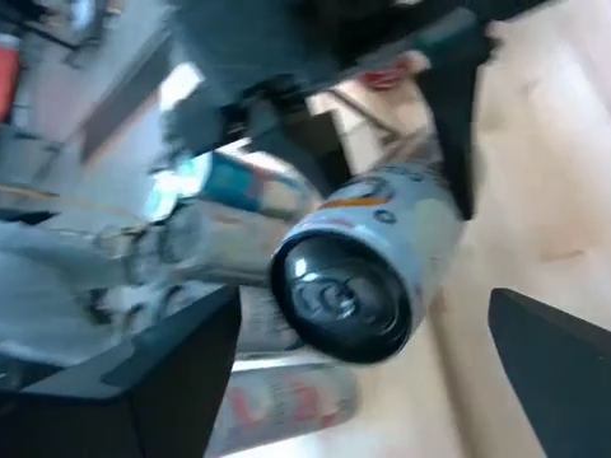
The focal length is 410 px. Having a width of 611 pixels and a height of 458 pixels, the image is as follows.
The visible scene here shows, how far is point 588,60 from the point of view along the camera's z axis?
13.05 inches

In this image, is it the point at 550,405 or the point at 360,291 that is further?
the point at 360,291

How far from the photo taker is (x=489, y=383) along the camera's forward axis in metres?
0.338

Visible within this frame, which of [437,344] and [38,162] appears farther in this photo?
[38,162]

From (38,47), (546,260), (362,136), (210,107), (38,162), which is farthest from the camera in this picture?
(38,47)

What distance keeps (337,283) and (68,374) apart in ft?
0.296

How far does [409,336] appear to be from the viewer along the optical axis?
0.135 metres

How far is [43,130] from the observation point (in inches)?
174.91

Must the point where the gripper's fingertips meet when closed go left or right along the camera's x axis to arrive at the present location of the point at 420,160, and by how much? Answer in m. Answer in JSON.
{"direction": "right", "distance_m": 0.036}

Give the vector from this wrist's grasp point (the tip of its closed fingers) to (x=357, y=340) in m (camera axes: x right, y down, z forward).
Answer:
(0.002, 0.020, 0.037)

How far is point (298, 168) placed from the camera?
8.08 inches

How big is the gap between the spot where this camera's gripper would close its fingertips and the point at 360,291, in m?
0.030

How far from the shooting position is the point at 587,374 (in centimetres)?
6.9

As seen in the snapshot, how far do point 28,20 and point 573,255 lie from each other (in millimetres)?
4729

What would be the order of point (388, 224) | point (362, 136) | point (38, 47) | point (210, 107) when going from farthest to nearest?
point (38, 47) → point (362, 136) → point (210, 107) → point (388, 224)

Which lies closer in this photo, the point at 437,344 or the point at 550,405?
the point at 550,405

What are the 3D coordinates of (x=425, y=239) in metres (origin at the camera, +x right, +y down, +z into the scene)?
(0.042, 0.004, 0.142)

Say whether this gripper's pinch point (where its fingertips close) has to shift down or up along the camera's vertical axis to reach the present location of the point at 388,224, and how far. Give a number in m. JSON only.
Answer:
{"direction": "up", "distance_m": 0.021}

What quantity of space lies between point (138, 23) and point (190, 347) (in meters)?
3.850

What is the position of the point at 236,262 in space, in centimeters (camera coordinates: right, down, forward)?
(-5.8, 2.9, 35.3)

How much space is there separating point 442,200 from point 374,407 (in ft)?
0.838

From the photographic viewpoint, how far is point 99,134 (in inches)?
134.97

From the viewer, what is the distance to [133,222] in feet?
9.002

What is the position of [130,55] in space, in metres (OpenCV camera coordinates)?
(-1.364, -1.359, 3.295)

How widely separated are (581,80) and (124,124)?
328.2 centimetres

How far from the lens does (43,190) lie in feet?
13.389

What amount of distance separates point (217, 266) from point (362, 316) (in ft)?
0.726
